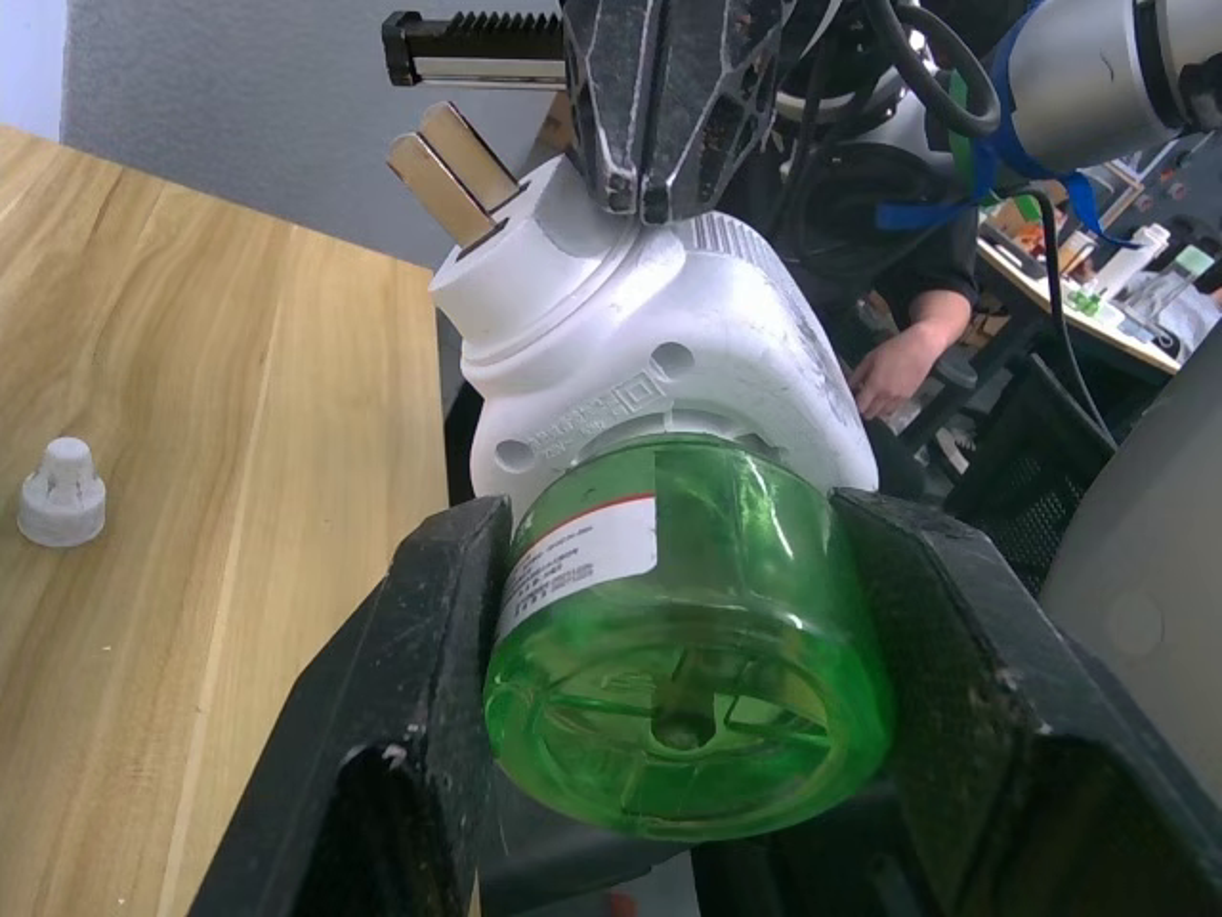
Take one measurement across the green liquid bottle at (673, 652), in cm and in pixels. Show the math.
Actual size ≈ 5.2 cm
Opposite edges: (613, 447), (727, 837)
Size in pixels = √((727 - 613)² + (837 - 447)²) = 406 px
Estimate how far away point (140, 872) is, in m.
0.23
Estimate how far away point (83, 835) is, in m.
0.23
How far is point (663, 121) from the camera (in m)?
0.09
